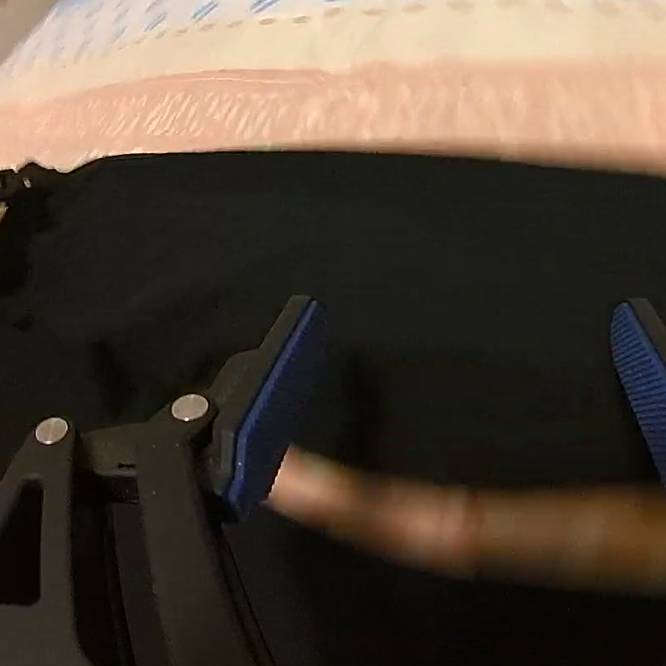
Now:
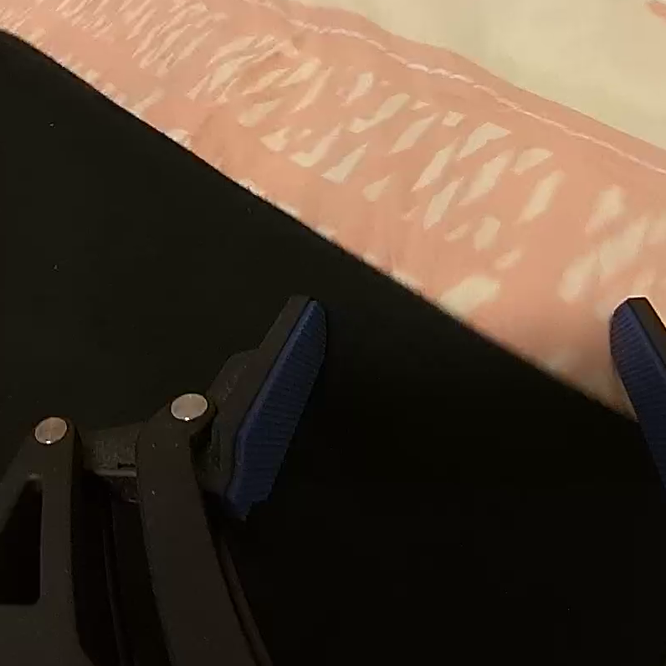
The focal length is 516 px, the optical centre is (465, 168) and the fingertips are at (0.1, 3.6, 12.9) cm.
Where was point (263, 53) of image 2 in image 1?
[332, 100]
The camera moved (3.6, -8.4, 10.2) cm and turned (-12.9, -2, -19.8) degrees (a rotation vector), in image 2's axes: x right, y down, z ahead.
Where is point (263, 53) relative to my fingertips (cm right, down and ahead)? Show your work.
Same point in image 1: (332, 100)
Lens distortion: too large to triangulate
Depth by eye ≈ 17.5 cm
Right of the camera ≈ -7.4 cm
Down from the camera ≈ -4.2 cm
Offset = (right, down, depth) − fingertips = (-7.4, -4.2, 17.5) − (0.1, 3.6, 12.9) = (-7.5, -7.8, 4.6) cm
Is that point where the fingertips would close? no
